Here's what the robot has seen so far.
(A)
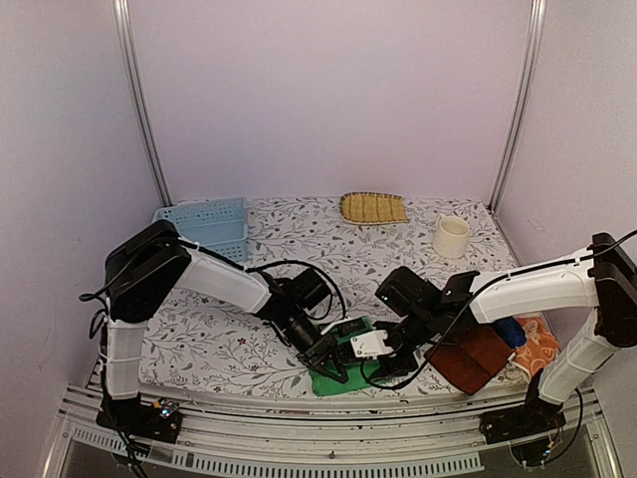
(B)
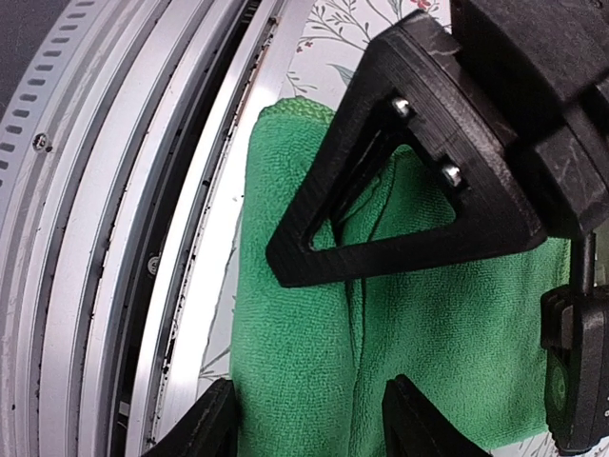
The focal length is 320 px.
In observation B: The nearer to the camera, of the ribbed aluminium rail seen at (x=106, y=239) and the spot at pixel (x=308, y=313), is the spot at pixel (x=308, y=313).
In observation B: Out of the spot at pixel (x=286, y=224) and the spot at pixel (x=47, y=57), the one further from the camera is the spot at pixel (x=47, y=57).
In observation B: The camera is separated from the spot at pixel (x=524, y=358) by 4.9 inches.
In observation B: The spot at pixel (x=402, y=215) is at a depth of 5.0 inches.
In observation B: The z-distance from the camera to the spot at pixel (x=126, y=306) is 5.4 inches.
